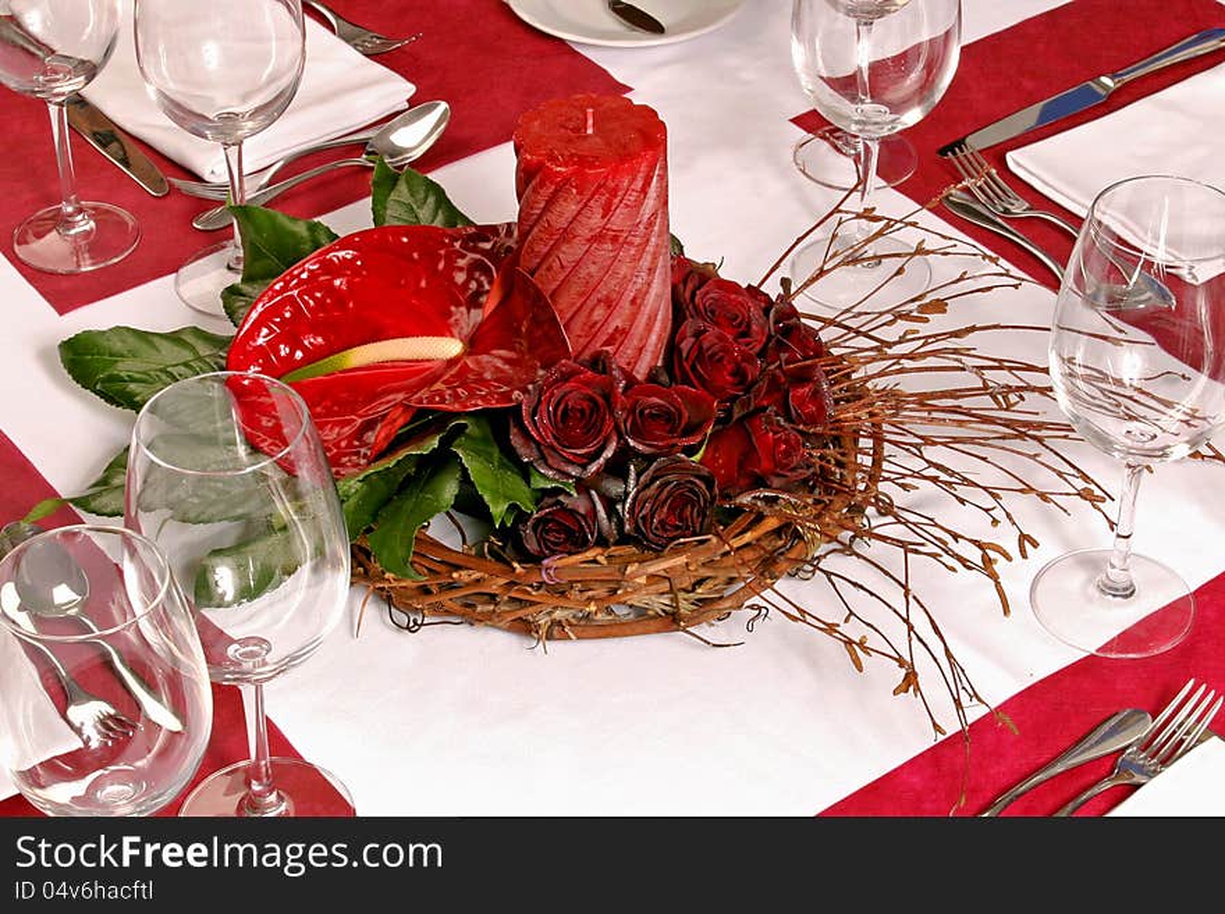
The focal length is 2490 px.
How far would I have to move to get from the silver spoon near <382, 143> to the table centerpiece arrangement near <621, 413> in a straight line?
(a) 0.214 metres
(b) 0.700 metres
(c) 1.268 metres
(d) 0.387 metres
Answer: (d)
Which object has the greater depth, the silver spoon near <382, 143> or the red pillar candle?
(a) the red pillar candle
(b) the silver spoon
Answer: (b)
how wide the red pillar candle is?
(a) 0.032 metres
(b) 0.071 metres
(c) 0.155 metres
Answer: (b)
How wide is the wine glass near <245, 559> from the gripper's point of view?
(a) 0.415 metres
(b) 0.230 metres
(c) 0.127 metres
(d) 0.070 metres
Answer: (d)
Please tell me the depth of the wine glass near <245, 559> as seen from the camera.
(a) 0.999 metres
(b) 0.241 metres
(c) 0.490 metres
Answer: (a)
